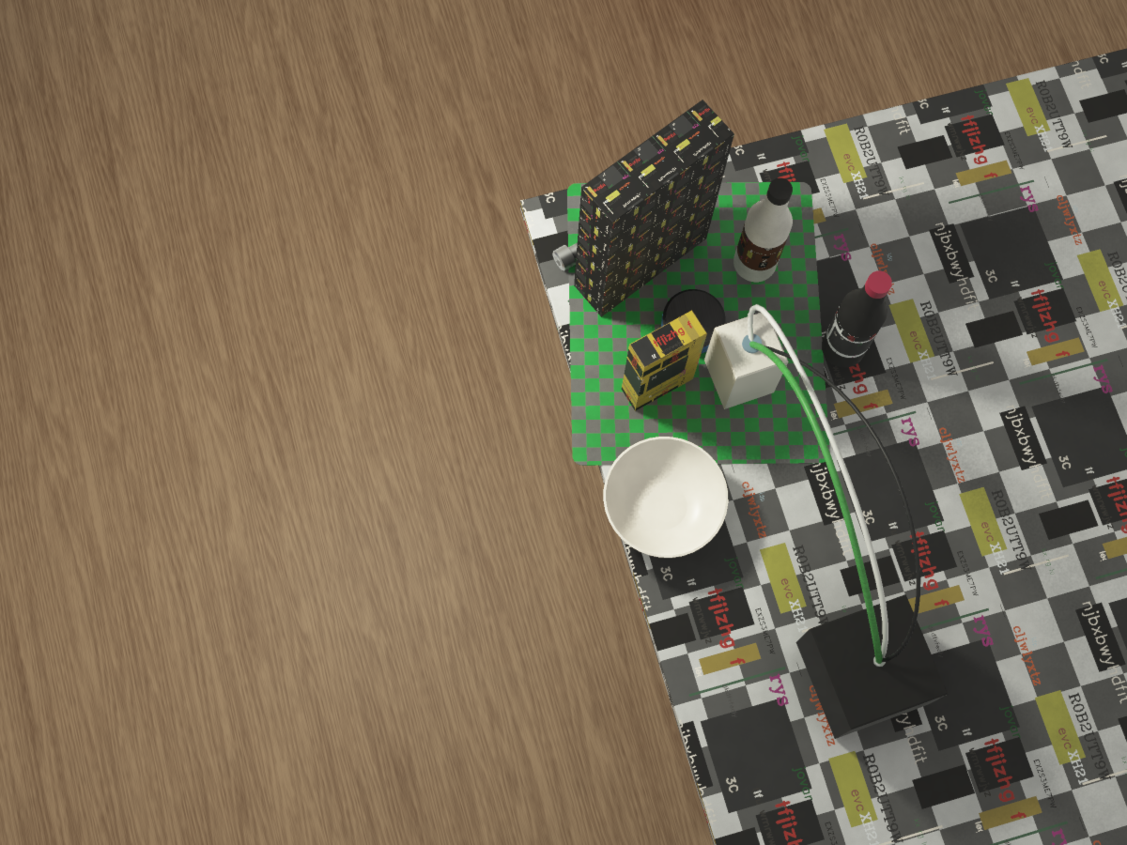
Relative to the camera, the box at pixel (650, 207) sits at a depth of 190cm.
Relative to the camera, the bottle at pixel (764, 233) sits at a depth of 202cm.
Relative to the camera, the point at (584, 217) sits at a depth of 193cm.
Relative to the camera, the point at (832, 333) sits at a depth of 207cm.
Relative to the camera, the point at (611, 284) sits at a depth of 205cm.
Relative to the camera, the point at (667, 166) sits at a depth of 187cm.
